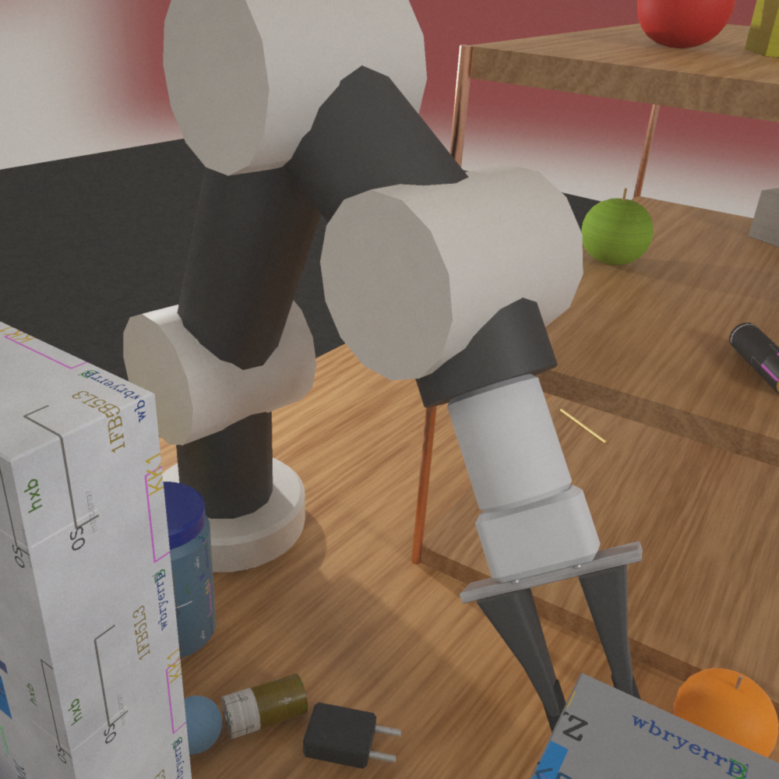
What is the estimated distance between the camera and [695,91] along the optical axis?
414mm

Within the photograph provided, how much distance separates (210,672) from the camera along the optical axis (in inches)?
21.51

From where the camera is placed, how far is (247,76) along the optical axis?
390mm

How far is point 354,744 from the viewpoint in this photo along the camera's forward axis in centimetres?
48.5

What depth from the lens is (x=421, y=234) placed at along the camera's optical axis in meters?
0.378

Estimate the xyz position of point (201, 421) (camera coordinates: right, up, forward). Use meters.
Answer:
(-0.132, -0.023, 0.560)

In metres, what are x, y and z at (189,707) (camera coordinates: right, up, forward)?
(-0.121, -0.193, 0.481)

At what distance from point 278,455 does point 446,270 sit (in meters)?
0.448

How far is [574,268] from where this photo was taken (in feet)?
1.445

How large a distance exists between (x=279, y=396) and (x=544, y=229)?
0.861 ft

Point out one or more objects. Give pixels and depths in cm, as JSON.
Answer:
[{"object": "battery", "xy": [757, 351], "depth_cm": 52.9}]

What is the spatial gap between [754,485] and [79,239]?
3619mm

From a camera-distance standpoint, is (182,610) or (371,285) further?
(182,610)

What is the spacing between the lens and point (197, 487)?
2.053ft

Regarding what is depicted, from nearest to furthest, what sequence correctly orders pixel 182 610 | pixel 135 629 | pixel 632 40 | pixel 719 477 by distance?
pixel 135 629, pixel 182 610, pixel 632 40, pixel 719 477

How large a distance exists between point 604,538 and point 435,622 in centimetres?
17.0

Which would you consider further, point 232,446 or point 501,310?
point 232,446

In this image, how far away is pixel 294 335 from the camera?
1.955 ft
